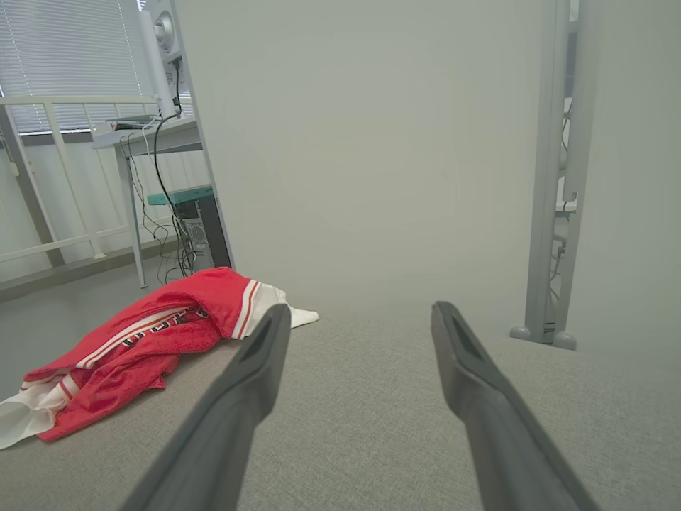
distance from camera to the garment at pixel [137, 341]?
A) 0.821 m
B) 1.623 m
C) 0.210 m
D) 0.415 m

D)

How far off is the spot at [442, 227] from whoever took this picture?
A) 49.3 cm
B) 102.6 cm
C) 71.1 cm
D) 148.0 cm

C)

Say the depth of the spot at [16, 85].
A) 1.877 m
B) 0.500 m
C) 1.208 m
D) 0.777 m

A)

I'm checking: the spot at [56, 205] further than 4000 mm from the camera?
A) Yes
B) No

B)

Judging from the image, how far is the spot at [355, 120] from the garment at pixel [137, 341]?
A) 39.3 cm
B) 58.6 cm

B)

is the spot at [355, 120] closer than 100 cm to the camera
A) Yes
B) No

A)

